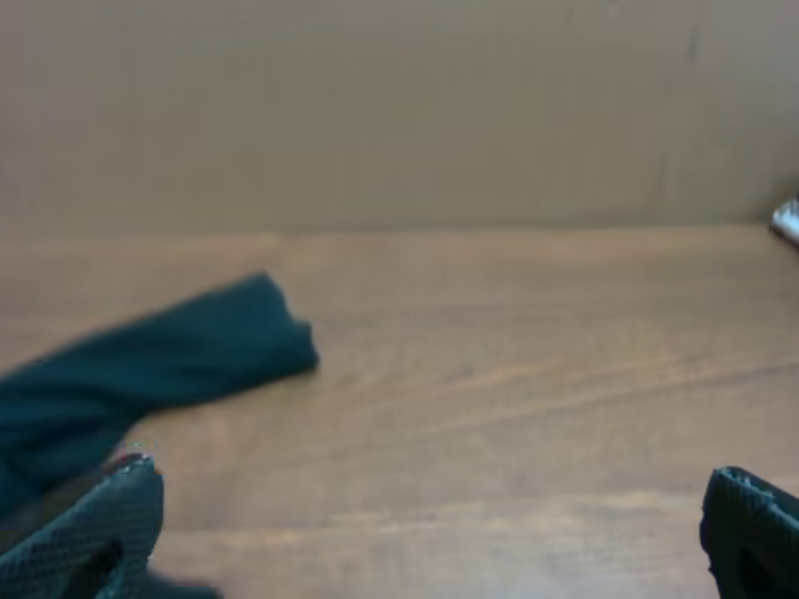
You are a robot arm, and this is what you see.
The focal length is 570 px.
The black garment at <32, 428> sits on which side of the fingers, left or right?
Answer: left
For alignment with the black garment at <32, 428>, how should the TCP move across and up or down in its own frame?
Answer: 9 inches to the left / 5 inches down
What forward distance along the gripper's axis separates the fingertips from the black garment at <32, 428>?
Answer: 7 inches
